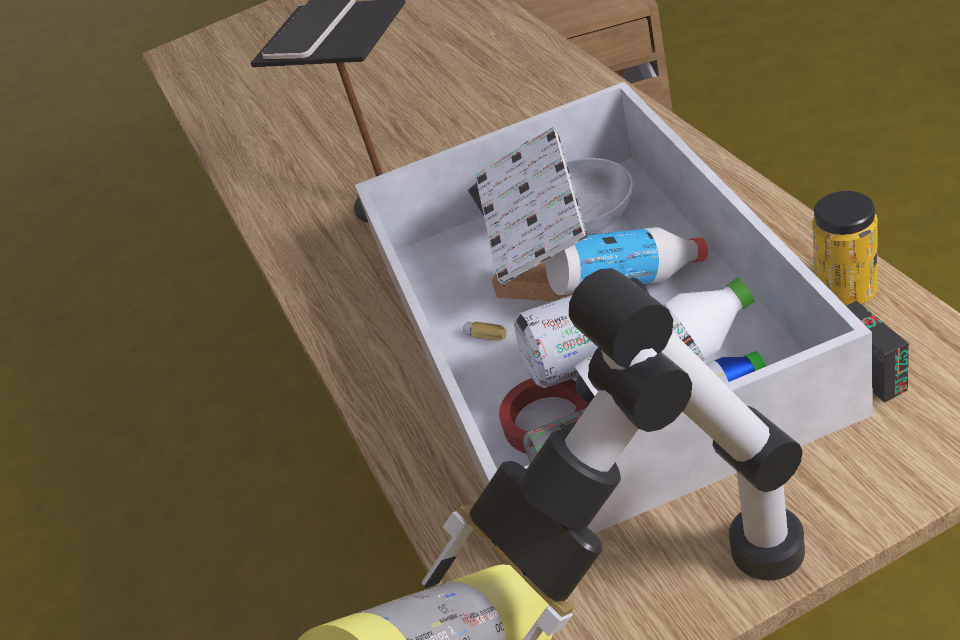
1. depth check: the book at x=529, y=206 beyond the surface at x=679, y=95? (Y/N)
N
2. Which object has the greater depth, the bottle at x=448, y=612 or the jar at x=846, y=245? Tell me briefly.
The jar.
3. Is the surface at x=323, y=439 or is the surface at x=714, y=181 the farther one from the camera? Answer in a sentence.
That's the surface at x=323, y=439.
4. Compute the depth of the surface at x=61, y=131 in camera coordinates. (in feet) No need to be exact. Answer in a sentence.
I'd estimate 12 feet.
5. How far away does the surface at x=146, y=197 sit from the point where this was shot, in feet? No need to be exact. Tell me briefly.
About 10 feet.
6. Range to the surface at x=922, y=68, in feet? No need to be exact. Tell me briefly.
9 feet or so.
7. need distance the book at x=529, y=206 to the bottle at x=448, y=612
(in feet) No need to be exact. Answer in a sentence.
That's roughly 2 feet.
